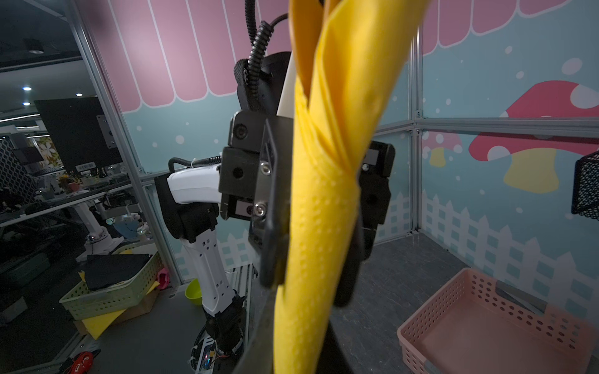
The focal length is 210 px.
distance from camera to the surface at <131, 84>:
26 inches
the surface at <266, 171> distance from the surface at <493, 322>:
28 inches
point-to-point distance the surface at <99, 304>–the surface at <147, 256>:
7 inches
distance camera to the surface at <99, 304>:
26 inches
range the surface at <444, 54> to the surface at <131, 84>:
39 inches
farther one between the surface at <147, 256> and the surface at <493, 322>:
The surface at <147, 256>
